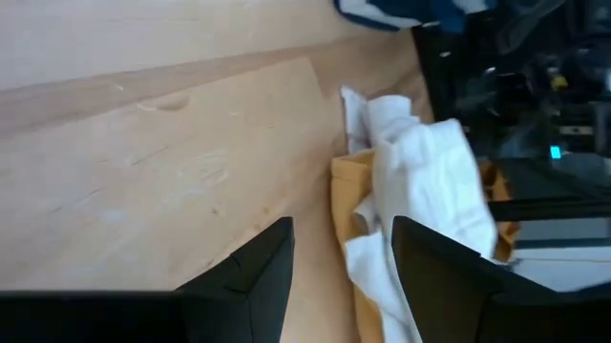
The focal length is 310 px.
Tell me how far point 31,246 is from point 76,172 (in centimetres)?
2.9

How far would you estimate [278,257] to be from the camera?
0.242 ft

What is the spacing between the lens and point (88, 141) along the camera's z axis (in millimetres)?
124

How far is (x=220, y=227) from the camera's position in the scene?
169 mm

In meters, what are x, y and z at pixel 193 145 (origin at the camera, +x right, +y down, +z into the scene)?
(-0.061, -0.015, 0.163)

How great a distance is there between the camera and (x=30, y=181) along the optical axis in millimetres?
108

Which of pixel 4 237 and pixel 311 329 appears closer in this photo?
pixel 4 237

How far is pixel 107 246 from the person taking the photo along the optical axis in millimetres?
124

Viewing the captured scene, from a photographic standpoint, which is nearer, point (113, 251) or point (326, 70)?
point (113, 251)

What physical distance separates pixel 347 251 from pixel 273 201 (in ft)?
0.219

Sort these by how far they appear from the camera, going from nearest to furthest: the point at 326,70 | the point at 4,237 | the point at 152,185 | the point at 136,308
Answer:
1. the point at 136,308
2. the point at 4,237
3. the point at 152,185
4. the point at 326,70

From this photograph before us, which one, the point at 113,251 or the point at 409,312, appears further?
the point at 409,312

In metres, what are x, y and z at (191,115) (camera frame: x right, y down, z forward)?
(-0.062, -0.031, 0.165)

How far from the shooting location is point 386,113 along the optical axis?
274 millimetres

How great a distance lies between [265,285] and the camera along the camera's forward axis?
64 mm

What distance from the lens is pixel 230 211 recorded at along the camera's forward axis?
6.95 inches

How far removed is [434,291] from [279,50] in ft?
0.684

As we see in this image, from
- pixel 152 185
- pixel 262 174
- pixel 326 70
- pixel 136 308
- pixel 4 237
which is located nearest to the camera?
pixel 136 308

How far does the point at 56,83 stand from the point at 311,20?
219 millimetres

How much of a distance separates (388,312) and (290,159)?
5.26 inches

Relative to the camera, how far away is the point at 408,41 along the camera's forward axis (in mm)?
529

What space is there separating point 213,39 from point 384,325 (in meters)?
0.229

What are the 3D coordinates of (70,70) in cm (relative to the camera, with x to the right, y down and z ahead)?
(-9.5, -4.2, 12.2)
